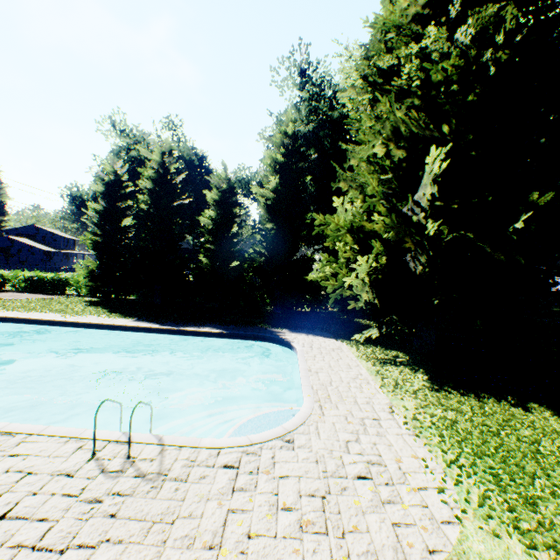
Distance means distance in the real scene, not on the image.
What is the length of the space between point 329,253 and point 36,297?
24853 millimetres

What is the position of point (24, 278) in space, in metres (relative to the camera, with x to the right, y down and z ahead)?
(-25.95, -0.13, 28.39)

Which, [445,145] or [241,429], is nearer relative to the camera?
[241,429]

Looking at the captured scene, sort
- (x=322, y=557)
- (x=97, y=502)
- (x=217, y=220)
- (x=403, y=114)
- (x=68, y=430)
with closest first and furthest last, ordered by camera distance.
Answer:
1. (x=322, y=557)
2. (x=97, y=502)
3. (x=68, y=430)
4. (x=403, y=114)
5. (x=217, y=220)

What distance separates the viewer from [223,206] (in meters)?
23.1

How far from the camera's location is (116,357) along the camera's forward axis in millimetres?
16000

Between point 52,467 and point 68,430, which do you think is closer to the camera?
point 52,467

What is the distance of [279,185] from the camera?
21844 millimetres

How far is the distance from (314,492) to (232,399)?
8.14 m

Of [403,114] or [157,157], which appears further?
[157,157]

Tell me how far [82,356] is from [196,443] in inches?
552

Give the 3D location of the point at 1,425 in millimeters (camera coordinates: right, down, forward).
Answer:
(-5945, 3108, 5973)

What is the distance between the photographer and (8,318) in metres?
16.0

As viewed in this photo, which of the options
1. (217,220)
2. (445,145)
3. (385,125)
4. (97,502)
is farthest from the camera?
(217,220)

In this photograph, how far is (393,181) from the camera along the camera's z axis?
13758 millimetres

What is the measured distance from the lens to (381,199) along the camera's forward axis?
38.8 ft

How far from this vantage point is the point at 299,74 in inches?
1119

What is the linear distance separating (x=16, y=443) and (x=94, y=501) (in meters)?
2.64

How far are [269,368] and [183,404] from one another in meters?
5.18

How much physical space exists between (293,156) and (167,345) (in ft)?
57.6

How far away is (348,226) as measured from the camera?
46.1 feet

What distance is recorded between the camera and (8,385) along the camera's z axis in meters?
13.5

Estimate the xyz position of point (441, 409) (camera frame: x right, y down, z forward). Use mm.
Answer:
(4671, 3760, 8102)
